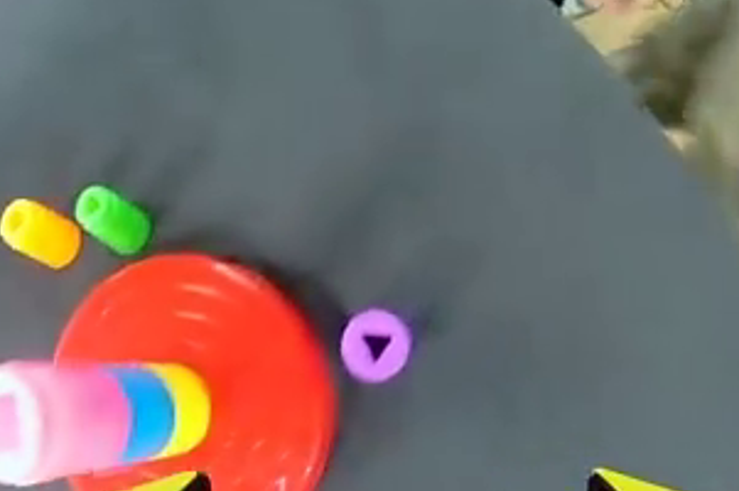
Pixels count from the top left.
Hey, how wide's the purple cylinder at (376, 347)? A rough figure will do. Spell it out.
three centimetres
What's the distance to the purple cylinder at (376, 347) from the camera position? A rough figure will do. Spell it out.
twenty-four centimetres
Along the viewing direction, how far away is the pink cylinder at (42, 421)? A rough figure will do. Spell it out.
eleven centimetres
